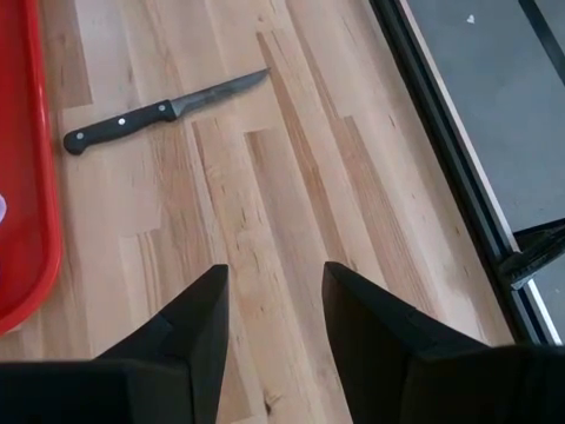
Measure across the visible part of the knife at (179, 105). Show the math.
Actual size: about 20.8 cm
Opposite edges: (64, 147), (266, 74)
Size in pixels = sqrt((266 - 64)^2 + (147 - 74)^2) = 215 px
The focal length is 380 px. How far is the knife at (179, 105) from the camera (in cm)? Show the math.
Depth = focal length * actual size / size in pixels = 380 * 20.8 / 215 = 36.8 cm
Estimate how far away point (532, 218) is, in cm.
132.4
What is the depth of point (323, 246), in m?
0.347
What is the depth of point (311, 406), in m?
0.308
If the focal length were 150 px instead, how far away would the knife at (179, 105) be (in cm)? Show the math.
Depth = focal length * actual size / size in pixels = 150 * 20.8 / 215 = 14.5 cm
